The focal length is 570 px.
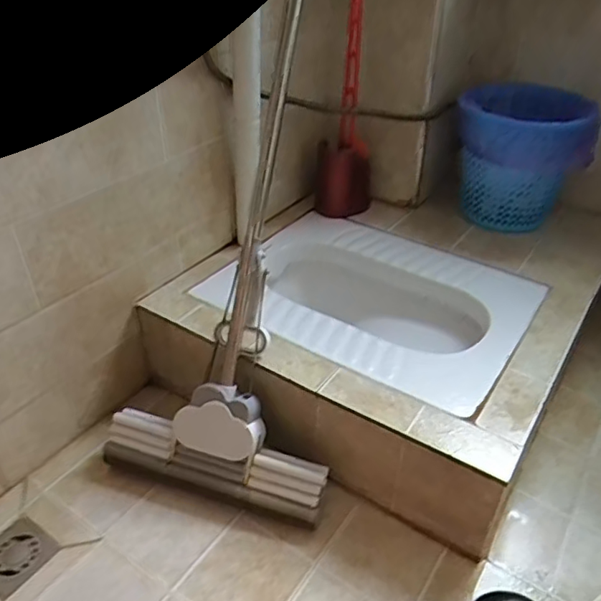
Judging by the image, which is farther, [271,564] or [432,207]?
[432,207]

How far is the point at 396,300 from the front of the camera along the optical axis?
3.998 feet

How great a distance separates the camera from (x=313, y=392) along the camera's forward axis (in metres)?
0.887

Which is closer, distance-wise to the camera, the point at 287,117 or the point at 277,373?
the point at 277,373

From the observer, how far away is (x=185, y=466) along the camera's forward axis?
3.075ft

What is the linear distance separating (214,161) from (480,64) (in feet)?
2.878

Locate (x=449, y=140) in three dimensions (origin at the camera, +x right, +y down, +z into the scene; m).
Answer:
(0.359, -0.387, 1.368)

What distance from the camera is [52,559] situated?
85.6 cm

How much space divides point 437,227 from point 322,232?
28.8 cm

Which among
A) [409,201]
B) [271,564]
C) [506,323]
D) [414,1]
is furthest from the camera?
[409,201]

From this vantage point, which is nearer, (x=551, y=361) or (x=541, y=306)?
(x=551, y=361)

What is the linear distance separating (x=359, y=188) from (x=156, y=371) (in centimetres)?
64.9

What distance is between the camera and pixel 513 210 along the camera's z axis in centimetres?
130.2

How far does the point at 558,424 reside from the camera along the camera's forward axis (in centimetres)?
105.2

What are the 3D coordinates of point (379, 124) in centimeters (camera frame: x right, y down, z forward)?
(20.0, -44.8, 144.8)

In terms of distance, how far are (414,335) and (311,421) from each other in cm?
36.5

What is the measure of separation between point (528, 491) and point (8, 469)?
2.818 feet

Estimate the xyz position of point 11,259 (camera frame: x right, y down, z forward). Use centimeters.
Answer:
(-41.6, -5.8, 82.8)

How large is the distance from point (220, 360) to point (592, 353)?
0.801 m

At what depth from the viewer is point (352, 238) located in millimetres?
1275

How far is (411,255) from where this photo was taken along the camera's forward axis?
1201 mm

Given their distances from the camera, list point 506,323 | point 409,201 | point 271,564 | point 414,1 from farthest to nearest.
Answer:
1. point 409,201
2. point 414,1
3. point 506,323
4. point 271,564

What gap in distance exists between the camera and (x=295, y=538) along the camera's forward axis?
872 millimetres
